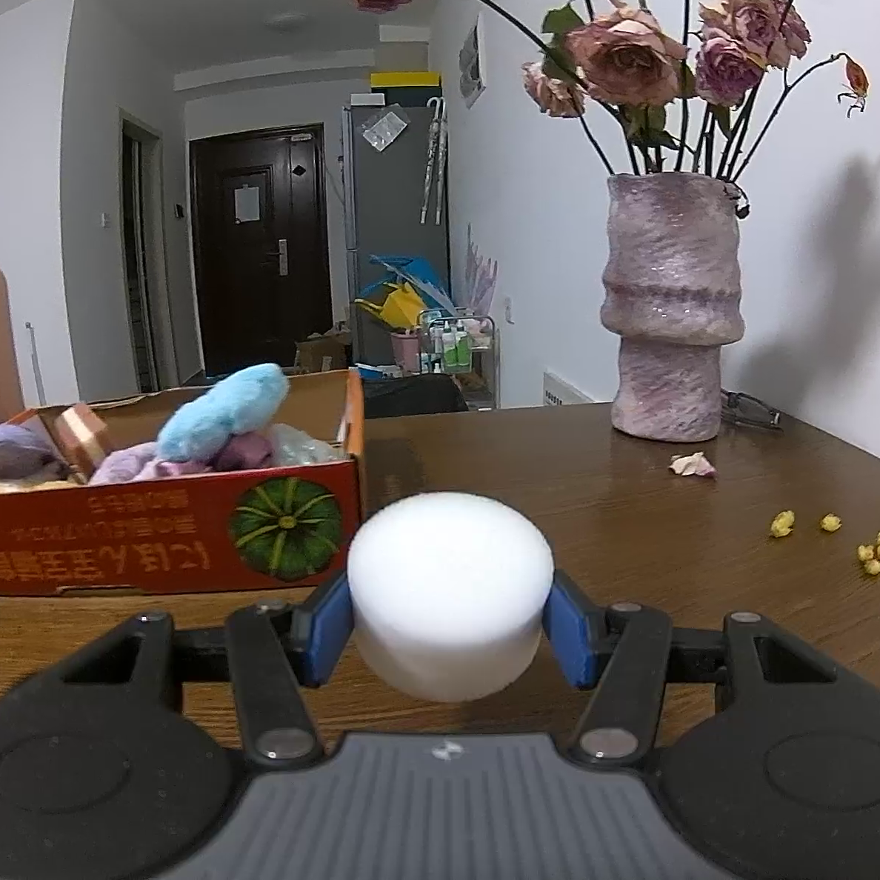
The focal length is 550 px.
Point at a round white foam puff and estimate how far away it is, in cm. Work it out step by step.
Pixel: (450, 592)
Endpoints: (350, 586), (544, 608)
Size in pixels = sqrt((544 - 350)^2 + (608 - 586)^2) = 195 px
Actual size: about 4.7 cm
Distance from the camera = focal length * actual size / size in pixels = 550 * 4.7 / 195 = 13.3 cm
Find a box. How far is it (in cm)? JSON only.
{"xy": [137, 547], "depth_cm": 25.9}
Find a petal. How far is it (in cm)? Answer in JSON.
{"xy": [692, 464], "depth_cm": 40.6}
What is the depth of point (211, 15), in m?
2.52
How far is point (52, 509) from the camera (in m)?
0.24
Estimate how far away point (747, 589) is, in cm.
26.4
